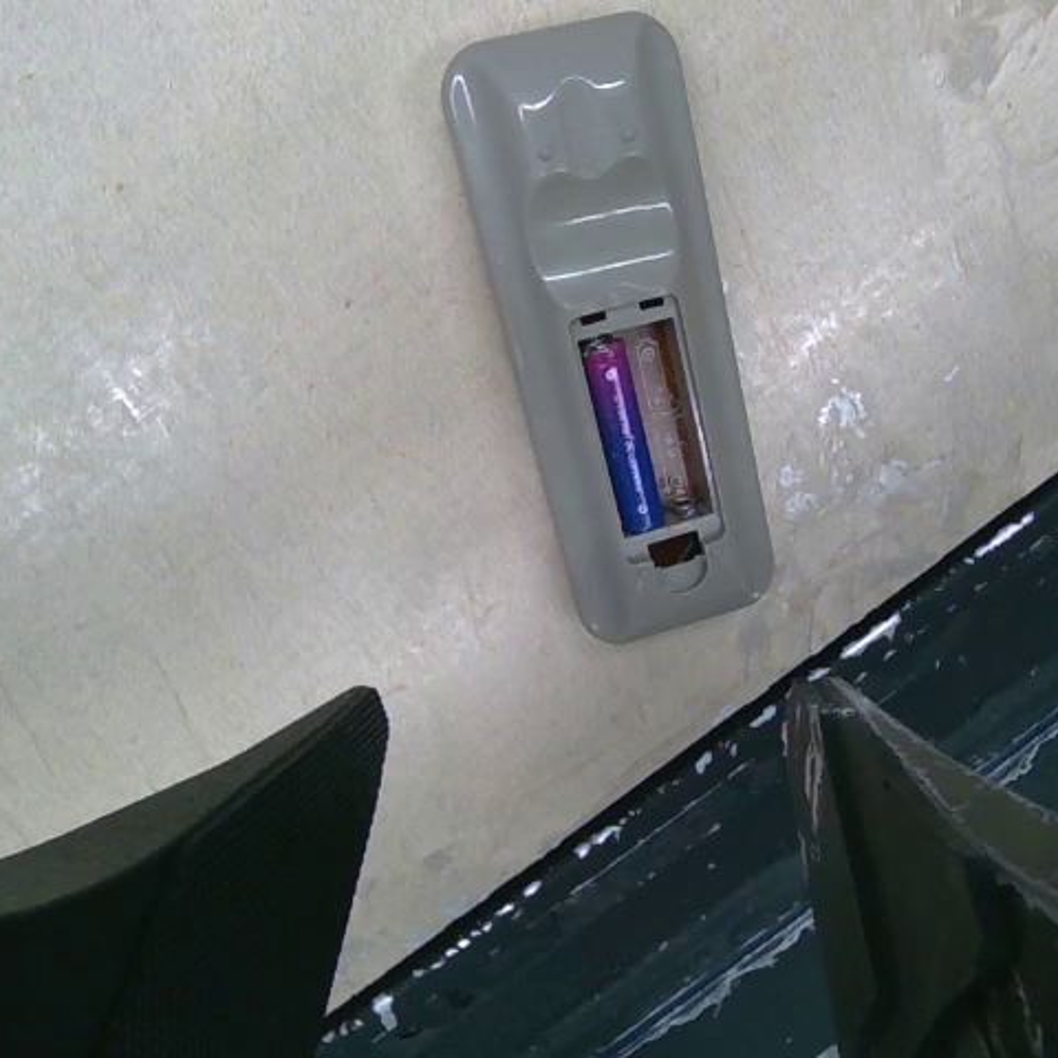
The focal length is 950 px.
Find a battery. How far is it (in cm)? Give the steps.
Pixel: (605, 353)
Edge pixels: (599, 337), (645, 530)
Size in the image = √((645 - 599)² + (530 - 337)²) = 198 px
Real size ≈ 4.4 cm
Depth = focal length × real size / size in the image = 950 × 4.4 / 198 = 21.1 cm
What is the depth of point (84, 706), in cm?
21.7
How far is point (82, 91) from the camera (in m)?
0.182
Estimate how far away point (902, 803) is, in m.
0.104
